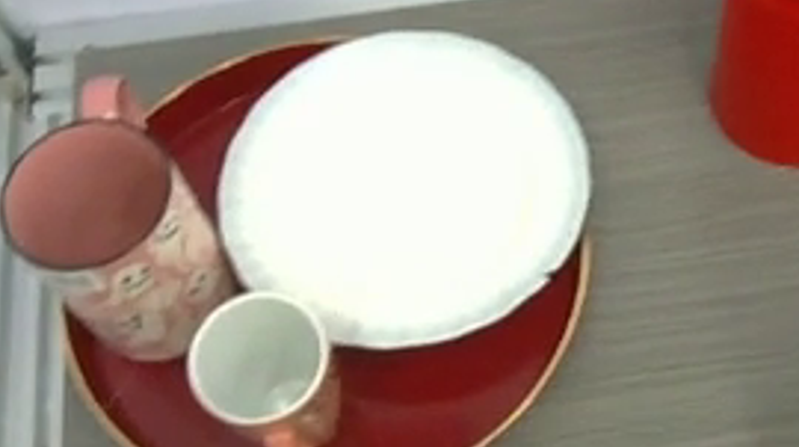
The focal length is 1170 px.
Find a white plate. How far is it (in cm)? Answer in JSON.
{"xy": [409, 173], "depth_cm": 67.8}
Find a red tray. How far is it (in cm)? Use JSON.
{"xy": [421, 409], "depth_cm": 64.4}
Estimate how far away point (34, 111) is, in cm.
76.2
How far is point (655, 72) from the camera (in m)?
0.73
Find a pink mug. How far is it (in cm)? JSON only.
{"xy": [99, 208], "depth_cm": 56.6}
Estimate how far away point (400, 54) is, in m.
0.69
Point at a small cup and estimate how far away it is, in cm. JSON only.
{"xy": [264, 371], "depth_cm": 58.5}
